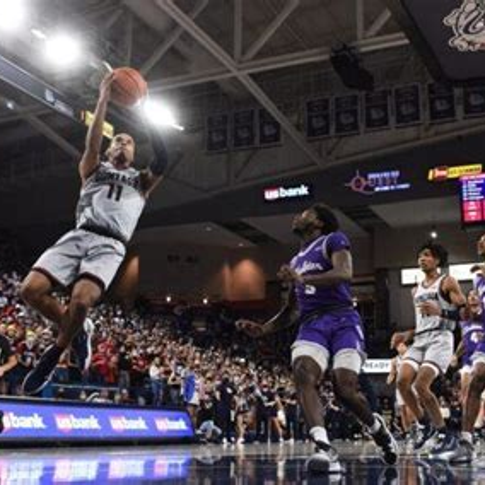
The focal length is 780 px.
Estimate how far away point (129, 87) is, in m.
5.270
